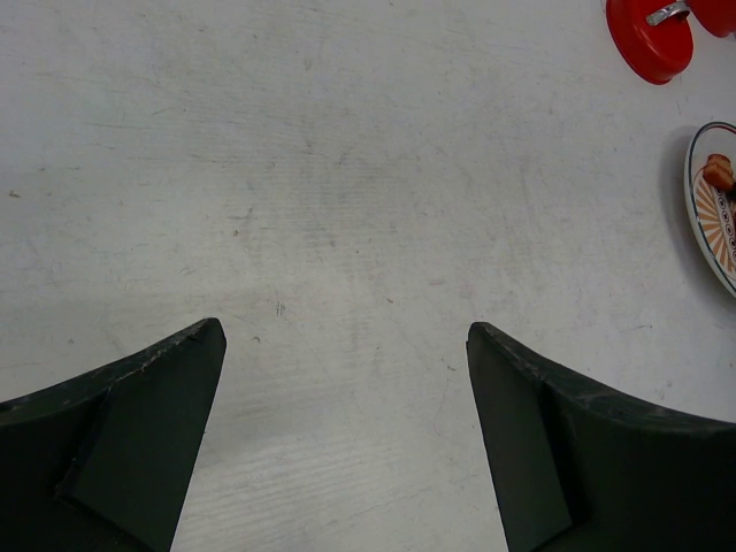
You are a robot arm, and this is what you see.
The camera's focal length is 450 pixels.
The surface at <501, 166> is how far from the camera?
In camera coordinates, the surface at <501, 166> has a depth of 33.2 cm.

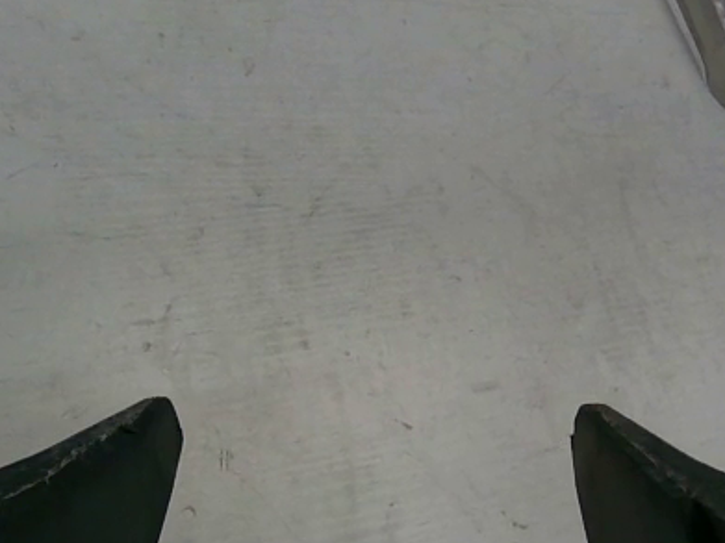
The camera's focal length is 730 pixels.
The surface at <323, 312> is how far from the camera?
In camera coordinates, the surface at <323, 312> has a depth of 26.8 cm.

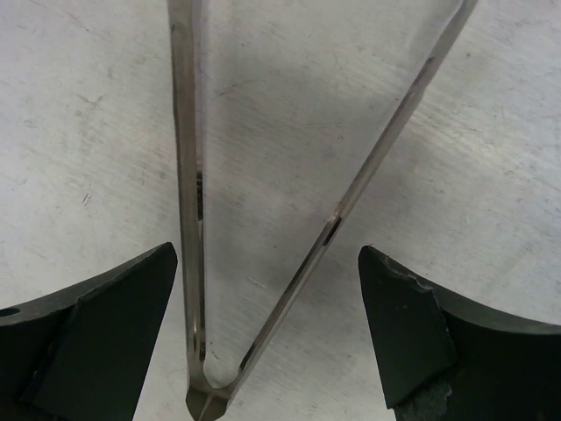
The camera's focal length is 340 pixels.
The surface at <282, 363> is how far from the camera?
In camera coordinates, the surface at <282, 363> has a depth of 18.8 cm.

